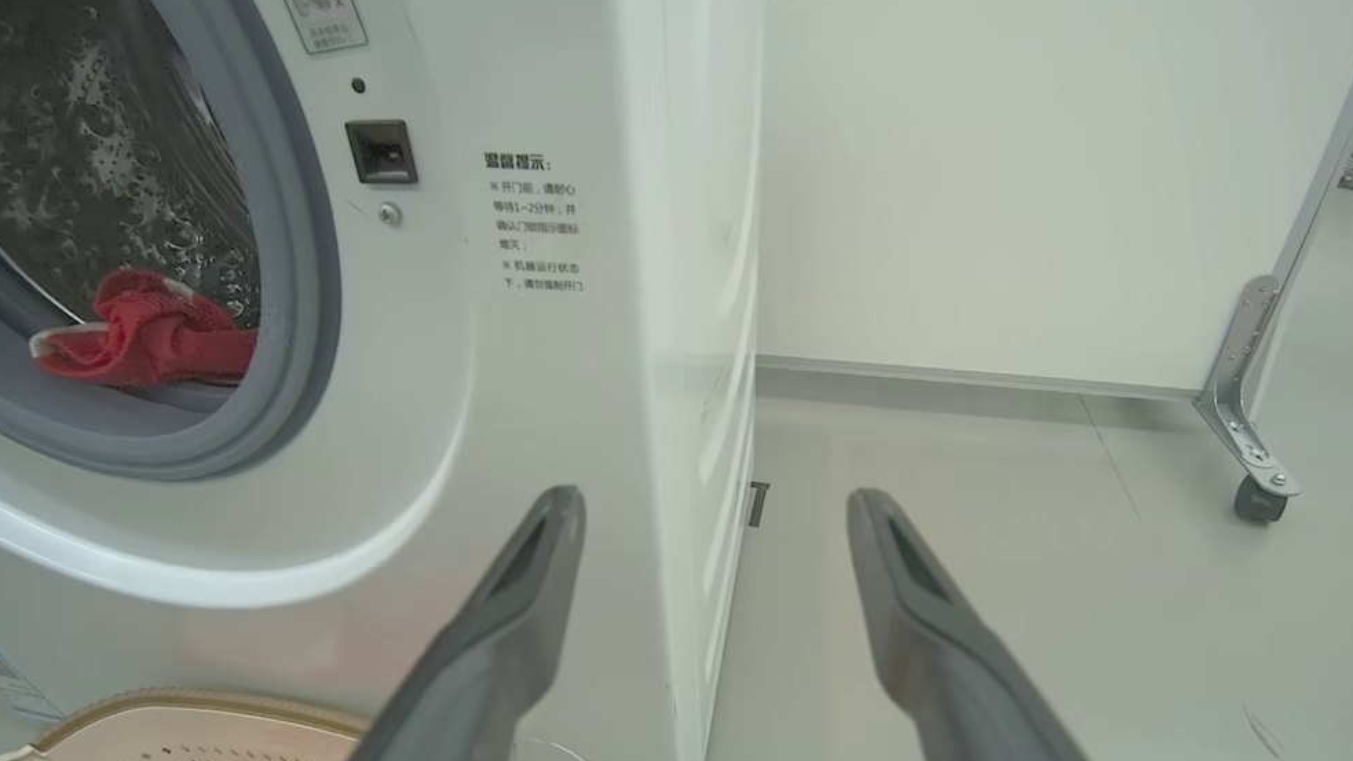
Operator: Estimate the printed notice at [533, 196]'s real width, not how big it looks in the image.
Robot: Maybe 3.0 centimetres.
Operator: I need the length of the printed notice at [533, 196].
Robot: My estimate is 4.4 centimetres.
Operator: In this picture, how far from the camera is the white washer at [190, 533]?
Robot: The camera is 36.9 centimetres from the white washer at [190, 533].
